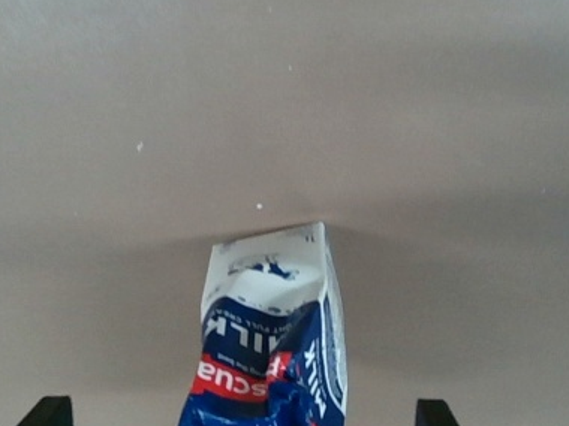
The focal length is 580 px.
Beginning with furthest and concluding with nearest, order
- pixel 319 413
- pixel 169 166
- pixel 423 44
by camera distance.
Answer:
pixel 169 166, pixel 423 44, pixel 319 413

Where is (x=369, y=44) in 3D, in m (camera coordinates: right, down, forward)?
(0.050, -0.101, 0.346)

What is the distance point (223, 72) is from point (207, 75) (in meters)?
0.010

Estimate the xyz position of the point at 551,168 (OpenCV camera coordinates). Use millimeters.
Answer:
(170, -29, 370)

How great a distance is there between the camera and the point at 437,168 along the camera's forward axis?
14.60 inches

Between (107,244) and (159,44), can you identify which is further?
(107,244)

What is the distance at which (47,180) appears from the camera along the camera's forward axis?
0.377 m

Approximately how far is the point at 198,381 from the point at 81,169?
203 mm

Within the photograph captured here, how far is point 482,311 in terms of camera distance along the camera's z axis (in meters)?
0.404

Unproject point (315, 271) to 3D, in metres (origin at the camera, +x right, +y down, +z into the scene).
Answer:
(0.016, 0.031, 0.311)

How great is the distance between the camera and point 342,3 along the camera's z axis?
33.9 centimetres

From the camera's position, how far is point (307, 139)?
366 mm

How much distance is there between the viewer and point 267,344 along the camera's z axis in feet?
0.859

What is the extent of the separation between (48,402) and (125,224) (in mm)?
252

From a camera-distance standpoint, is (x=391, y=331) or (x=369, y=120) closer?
(x=369, y=120)

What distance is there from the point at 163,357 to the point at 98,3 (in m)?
0.244

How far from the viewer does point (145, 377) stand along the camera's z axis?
42.7 centimetres

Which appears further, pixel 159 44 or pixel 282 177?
pixel 282 177

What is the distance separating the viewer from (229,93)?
1.171 feet

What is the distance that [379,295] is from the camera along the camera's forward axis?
40.1cm

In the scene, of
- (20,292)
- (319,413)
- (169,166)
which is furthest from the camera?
(20,292)

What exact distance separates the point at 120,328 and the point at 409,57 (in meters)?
0.268

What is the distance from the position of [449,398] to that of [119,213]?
273 mm
